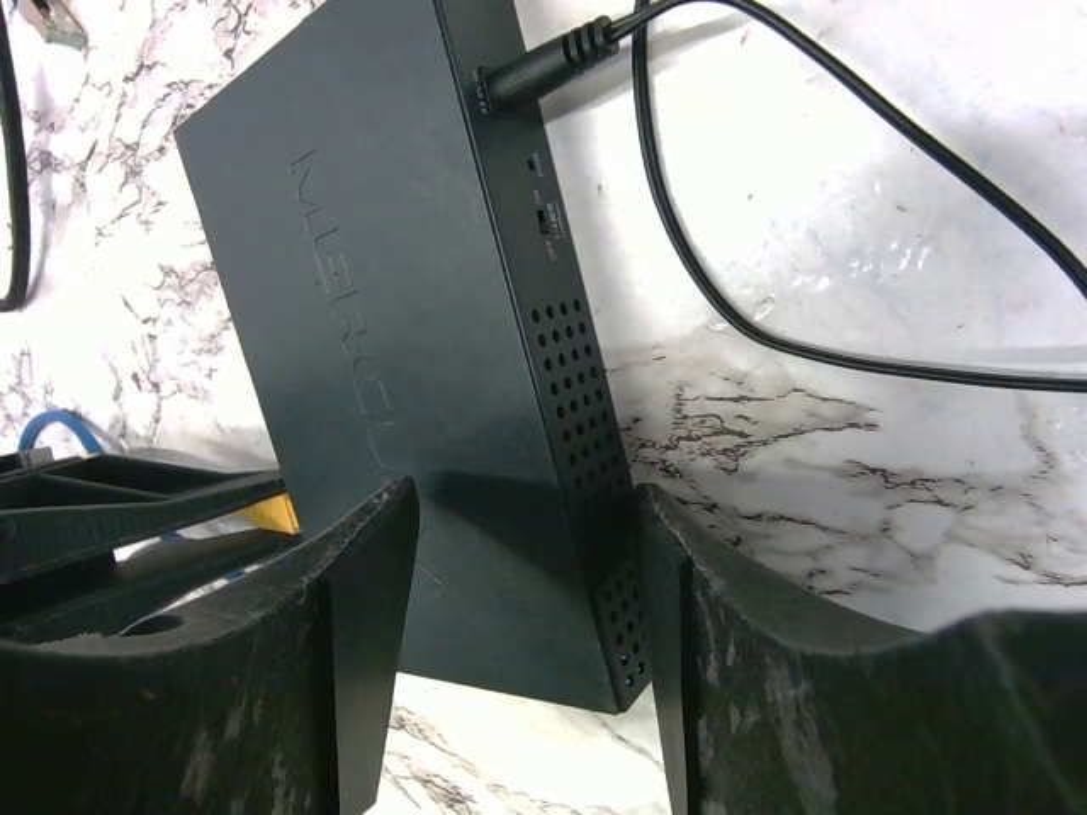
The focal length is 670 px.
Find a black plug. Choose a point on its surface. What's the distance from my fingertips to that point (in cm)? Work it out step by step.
Where the fingertips would meet: pixel (522, 499), depth ≈ 14.9 cm
Black plug: pixel (564, 58), depth ≈ 11.5 cm
Ahead = object depth - fingertip depth = 11.5 - 14.9 = -3.4 cm
Right of the fingertips ≈ 0.9 cm
Down from the fingertips ≈ -8.1 cm
Straight-line distance = √(ahead² + right² + down²) = √((-3.4)² + 0.9² + (-8.1)²) = 8.8 cm
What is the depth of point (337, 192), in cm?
14.5
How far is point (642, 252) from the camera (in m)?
0.136
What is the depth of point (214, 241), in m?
0.178
